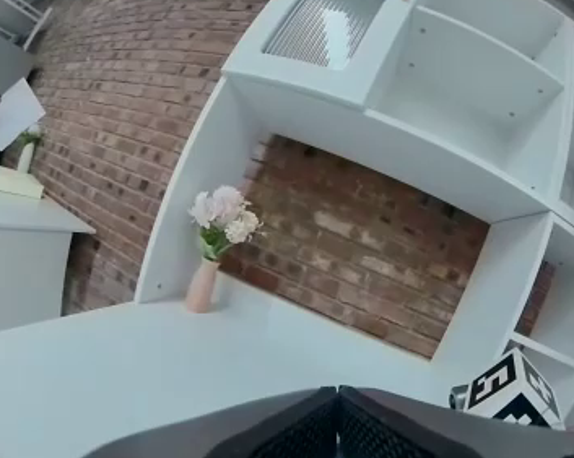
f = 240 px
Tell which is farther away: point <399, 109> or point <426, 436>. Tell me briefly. Point <399, 109> lies farther out.
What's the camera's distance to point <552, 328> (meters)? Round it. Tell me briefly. Roughly 0.38 m.
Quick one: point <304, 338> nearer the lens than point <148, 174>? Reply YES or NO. YES
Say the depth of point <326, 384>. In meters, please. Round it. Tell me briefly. About 0.43 m from the camera.
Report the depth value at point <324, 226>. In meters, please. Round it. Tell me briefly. It's roughly 0.72 m from the lens.
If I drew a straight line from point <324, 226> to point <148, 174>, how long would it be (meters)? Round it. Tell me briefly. The distance is about 0.69 m.
